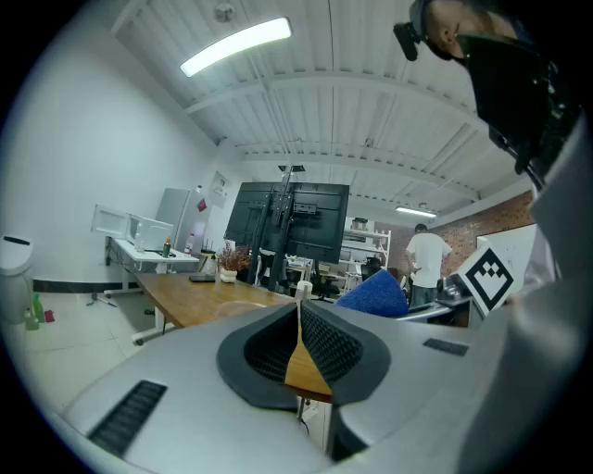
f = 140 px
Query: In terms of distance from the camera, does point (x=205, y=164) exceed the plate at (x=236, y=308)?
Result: Yes
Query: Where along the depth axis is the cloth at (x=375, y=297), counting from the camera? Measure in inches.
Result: Close to 6.4 inches.
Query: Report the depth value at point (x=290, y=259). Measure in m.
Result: I'd say 3.165 meters.
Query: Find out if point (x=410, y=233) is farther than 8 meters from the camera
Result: No
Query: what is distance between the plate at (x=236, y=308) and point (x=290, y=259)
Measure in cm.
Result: Estimated: 266.4 centimeters.
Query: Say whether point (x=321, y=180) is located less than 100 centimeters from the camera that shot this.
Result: No
